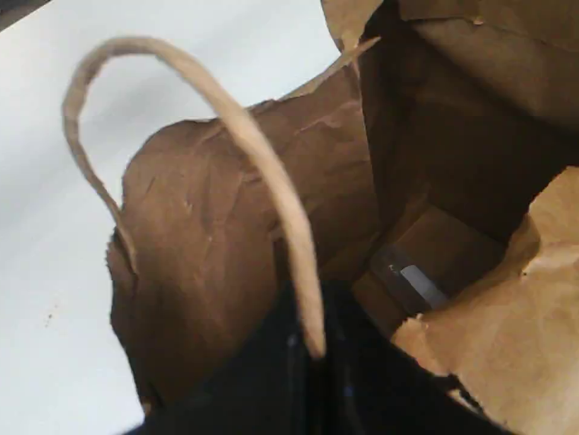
Guess how far the surface at (342, 356) is from the lens. Measure in inches.
Answer:
3.3 inches
please estimate depth for the surface at (388, 316)
Measure in inches.
Answer:
14.7 inches
Say the depth of the surface at (570, 107). Measure in inches.
Answer:
9.6 inches
Say whether the surface at (550, 112) is located less than 6 inches from the camera that shot this.
Answer:
no
From this vantage point, how far off is the surface at (93, 162) (inches)?
Answer:
23.7 inches
Check whether the distance from the camera to the surface at (126, 407) is below 11 inches.
Answer:
no
Quick check: how far is the surface at (372, 264) from the surface at (126, 407) (inches)?
Answer:
8.4 inches
From the camera, how far is the surface at (372, 264) (inches)?
Answer:
15.4 inches
